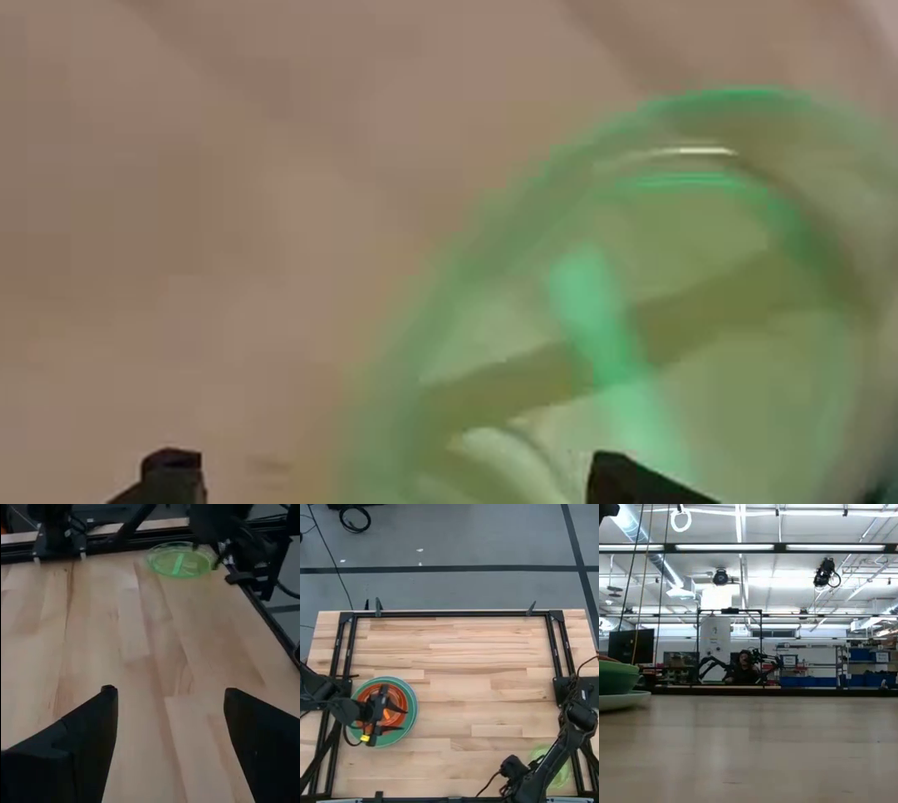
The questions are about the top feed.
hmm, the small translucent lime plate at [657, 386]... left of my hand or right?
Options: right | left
right
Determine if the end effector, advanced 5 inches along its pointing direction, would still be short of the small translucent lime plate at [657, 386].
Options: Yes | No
No
